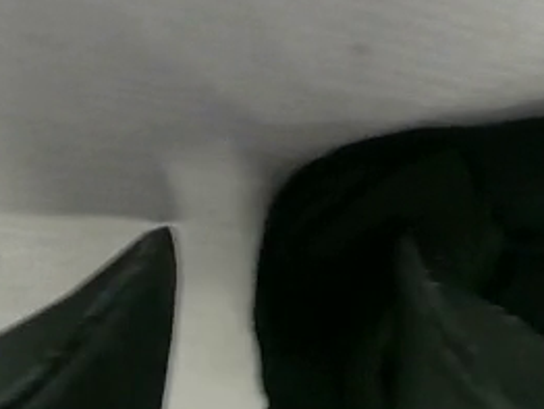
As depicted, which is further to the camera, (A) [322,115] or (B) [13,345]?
(A) [322,115]

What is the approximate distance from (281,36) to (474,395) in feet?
0.244

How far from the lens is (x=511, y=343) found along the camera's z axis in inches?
3.60

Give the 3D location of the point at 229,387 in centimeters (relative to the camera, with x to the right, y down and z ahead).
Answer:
(-1.1, 4.7, 21.7)

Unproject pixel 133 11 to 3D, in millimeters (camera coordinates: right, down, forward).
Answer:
(-21, -29, 123)

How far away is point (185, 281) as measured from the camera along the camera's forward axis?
17.8 centimetres

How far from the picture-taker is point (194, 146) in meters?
0.148

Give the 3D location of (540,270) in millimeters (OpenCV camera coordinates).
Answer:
(59, 14, 177)

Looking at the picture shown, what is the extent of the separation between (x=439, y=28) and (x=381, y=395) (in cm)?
8.0

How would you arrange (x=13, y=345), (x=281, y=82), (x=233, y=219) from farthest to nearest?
(x=233, y=219), (x=281, y=82), (x=13, y=345)

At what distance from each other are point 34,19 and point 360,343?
0.305 ft

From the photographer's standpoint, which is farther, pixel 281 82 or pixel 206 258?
pixel 206 258

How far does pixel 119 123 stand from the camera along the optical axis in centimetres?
14.0

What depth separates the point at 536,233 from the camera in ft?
0.556

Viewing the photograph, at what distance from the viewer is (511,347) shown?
0.090 metres

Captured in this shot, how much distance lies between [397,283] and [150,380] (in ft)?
0.142

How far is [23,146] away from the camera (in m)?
0.140

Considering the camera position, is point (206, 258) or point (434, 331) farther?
point (206, 258)

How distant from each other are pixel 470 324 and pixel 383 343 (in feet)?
0.243

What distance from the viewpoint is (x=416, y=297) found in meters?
0.112

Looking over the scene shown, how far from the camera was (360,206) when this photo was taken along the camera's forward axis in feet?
0.518

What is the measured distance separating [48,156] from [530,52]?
8.8 cm

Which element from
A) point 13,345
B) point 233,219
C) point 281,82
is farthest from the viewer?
point 233,219
